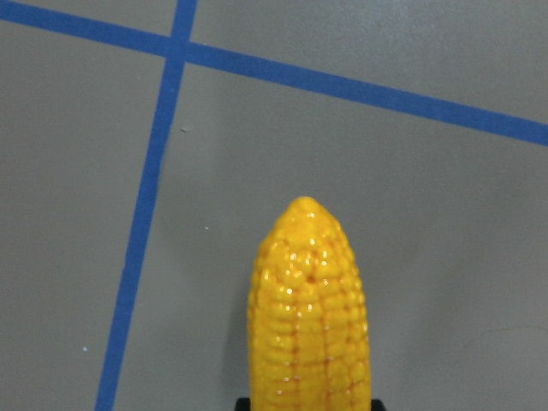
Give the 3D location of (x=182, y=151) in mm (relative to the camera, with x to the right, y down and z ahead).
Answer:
(-47, -27, 203)

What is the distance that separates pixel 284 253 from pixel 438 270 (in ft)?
0.345

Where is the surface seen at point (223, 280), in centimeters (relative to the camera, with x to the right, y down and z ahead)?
(-2.7, 4.0, 20.8)

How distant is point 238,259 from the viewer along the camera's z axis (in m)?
0.207

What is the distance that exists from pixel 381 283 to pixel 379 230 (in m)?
0.028

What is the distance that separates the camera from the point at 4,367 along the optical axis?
0.720 ft

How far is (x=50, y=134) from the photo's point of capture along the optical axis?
206 mm

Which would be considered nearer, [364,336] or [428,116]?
[364,336]

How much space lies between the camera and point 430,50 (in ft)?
0.629

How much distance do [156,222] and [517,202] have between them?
183mm

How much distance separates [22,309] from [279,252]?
0.546ft

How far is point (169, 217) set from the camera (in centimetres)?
20.7

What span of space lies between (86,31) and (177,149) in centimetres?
7.6

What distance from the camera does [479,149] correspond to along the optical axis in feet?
0.639

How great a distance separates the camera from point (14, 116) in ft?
0.678

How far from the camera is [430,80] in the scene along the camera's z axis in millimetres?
193

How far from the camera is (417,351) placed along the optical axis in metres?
0.205

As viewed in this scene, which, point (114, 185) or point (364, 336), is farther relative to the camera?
point (114, 185)

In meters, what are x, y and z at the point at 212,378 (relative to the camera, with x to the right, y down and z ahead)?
(-0.033, 0.094, 0.213)

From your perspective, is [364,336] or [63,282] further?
[63,282]

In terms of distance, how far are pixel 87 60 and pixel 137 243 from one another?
0.320 feet
